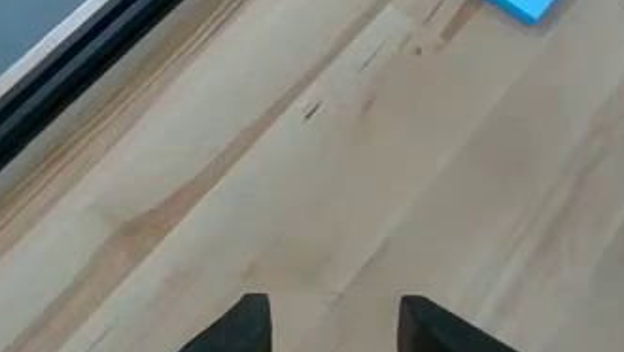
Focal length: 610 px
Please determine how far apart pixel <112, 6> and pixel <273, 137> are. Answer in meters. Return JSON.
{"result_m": 0.125}
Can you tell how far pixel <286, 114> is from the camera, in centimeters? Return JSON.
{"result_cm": 35.3}
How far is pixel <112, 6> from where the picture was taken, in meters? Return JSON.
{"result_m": 0.365}
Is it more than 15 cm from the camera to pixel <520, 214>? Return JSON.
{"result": true}
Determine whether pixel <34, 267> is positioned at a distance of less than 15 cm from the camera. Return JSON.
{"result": false}
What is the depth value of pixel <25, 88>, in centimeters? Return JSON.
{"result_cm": 34.2}
